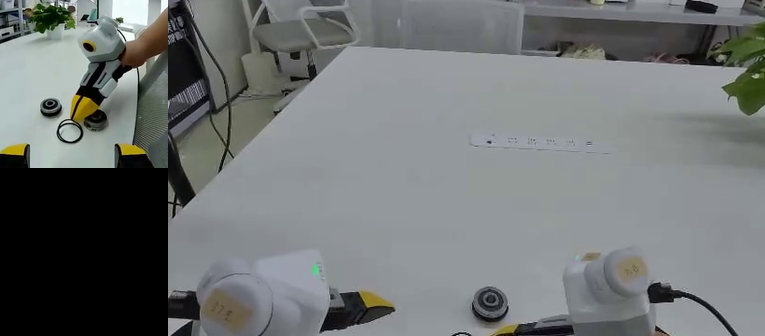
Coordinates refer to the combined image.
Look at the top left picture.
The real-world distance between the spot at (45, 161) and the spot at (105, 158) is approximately 3.6 inches.
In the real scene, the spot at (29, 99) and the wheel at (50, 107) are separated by 3.3 inches, point to point.
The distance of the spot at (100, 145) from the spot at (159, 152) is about 4.9 inches.
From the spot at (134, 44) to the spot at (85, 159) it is 9.5 inches.
